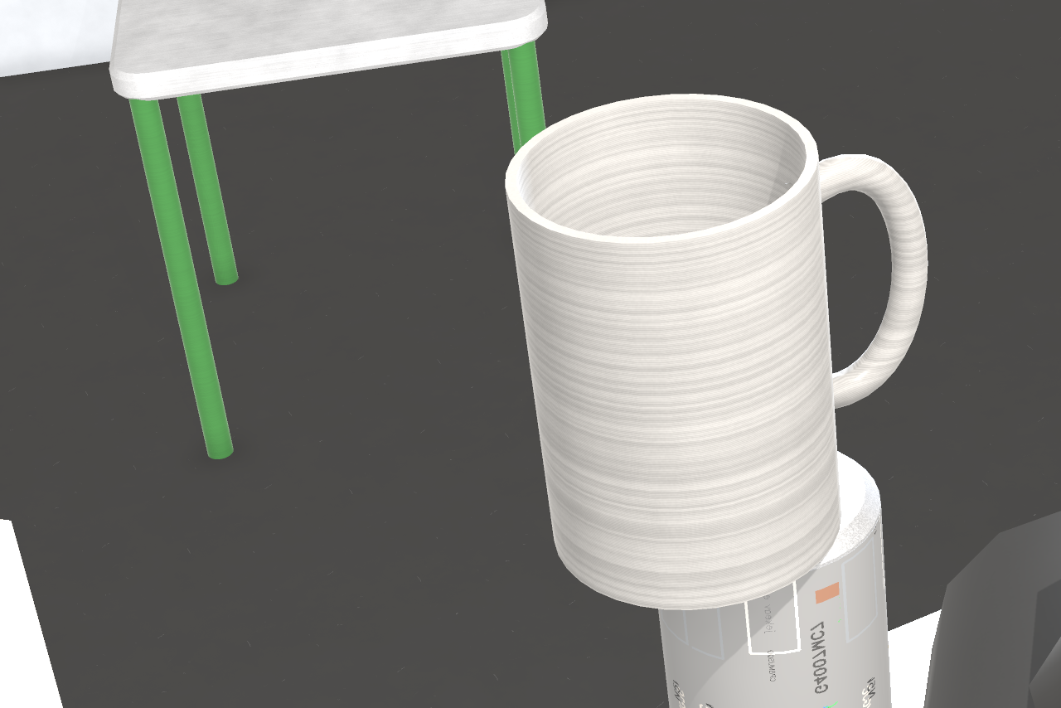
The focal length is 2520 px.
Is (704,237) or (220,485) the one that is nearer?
(704,237)

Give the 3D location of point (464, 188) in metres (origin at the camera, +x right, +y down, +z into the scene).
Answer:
(-0.083, -0.209, 3.182)

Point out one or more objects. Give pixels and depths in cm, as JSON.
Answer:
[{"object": "mug", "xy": [694, 341], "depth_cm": 62.9}]

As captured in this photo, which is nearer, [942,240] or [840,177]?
[840,177]

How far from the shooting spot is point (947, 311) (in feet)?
9.189

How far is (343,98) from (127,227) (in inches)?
15.89

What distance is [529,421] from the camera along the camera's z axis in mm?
2711

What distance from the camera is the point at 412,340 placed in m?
2.882

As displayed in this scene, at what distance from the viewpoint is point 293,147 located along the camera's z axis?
3.338 meters

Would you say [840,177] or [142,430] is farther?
[142,430]

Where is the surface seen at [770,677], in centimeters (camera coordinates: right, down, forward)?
(6.7, 9.1, 70.8)

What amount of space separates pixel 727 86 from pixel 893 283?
2.667 metres

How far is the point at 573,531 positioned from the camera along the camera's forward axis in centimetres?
68.1

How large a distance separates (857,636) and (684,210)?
0.427 ft

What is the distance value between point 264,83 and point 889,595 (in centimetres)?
78.8

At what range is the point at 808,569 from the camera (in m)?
0.681

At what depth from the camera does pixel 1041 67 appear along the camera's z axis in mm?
3280

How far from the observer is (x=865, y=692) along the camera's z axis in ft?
2.374
